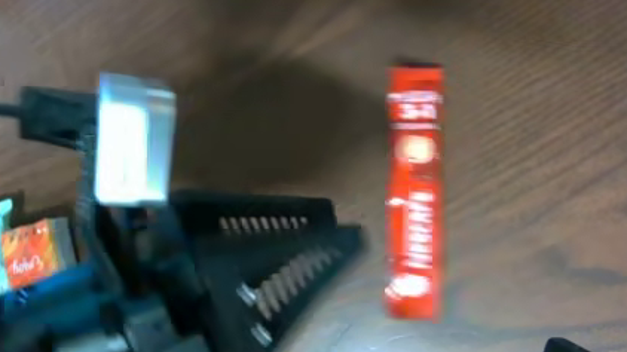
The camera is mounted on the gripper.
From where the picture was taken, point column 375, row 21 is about 32.7 centimeters away.
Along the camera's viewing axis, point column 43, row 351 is 17.3 centimeters out.
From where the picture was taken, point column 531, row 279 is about 29.3 centimeters away.
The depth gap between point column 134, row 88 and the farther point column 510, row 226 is 13.2 centimeters.
